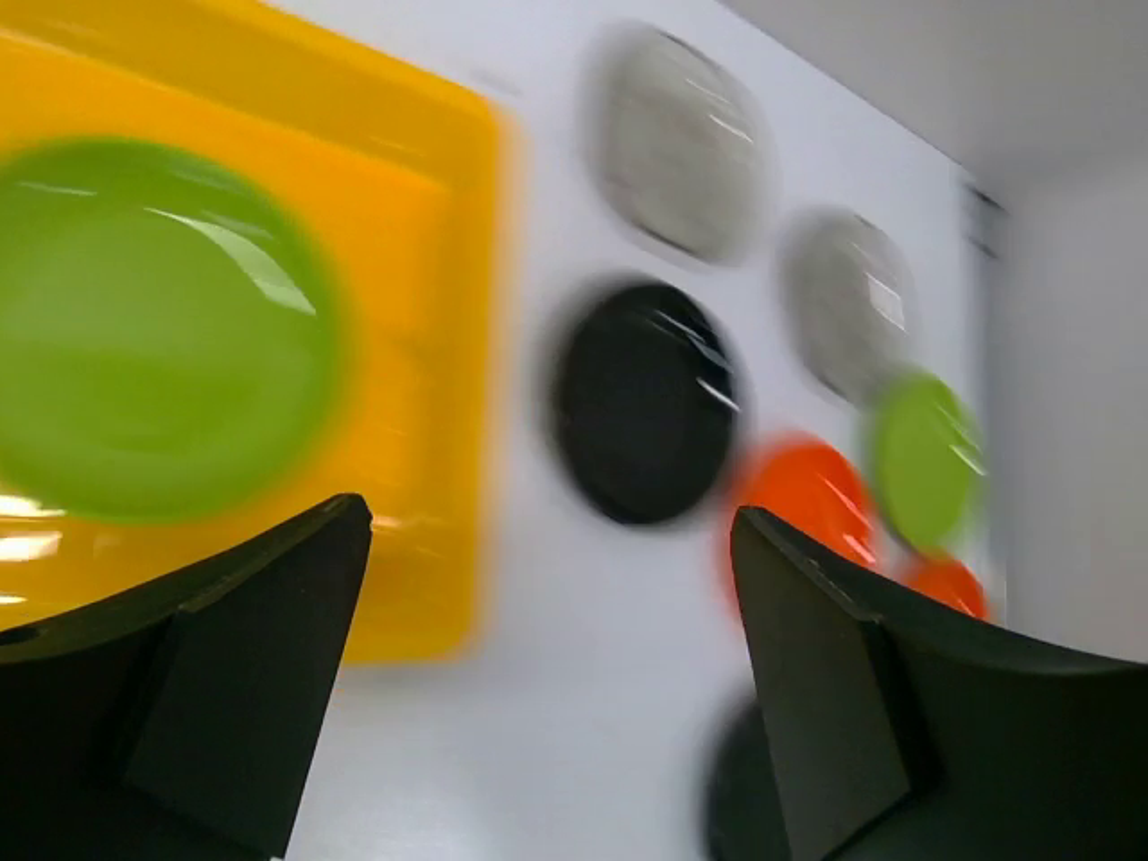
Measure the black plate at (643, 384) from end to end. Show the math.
Real span ~ 14.2 cm
Opposite edges: (634, 283), (654, 523)
Span in pixels = sqrt((654 - 634)**2 + (523 - 283)**2) = 241 px
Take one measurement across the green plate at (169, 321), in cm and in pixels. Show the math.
Real span ~ 14.9 cm
Opposite edges: (170, 149), (170, 521)
Span in pixels = 521 - 149 = 372 px
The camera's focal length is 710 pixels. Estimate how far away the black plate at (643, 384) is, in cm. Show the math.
Distance from the camera = focal length * real span / span in pixels = 710 * 14.2 / 241 = 41.8 cm
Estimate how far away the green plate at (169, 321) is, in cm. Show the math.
Distance from the camera = focal length * real span / span in pixels = 710 * 14.9 / 372 = 28.4 cm
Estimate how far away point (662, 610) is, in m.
0.417
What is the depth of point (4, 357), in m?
0.247
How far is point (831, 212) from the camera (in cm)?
54.3
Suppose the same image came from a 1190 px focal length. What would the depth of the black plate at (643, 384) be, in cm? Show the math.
Distance from the camera = focal length * real span / span in pixels = 1190 * 14.2 / 241 = 70.1 cm
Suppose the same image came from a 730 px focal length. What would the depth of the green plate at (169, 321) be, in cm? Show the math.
Distance from the camera = focal length * real span / span in pixels = 730 * 14.9 / 372 = 29.2 cm
